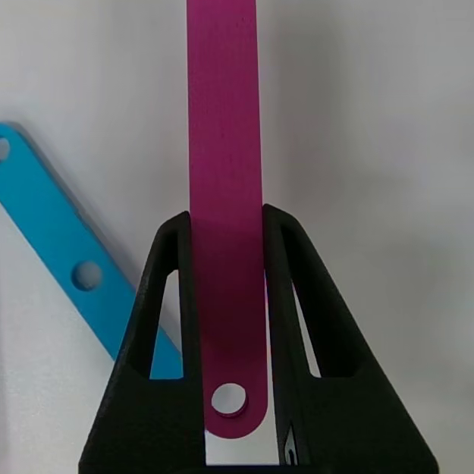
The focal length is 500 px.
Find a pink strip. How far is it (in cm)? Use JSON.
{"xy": [223, 39], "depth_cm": 12.2}
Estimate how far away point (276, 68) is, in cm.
15.8
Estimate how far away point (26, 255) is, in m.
0.16
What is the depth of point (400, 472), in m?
0.07
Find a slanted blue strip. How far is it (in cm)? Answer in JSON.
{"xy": [44, 214], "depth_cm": 15.7}
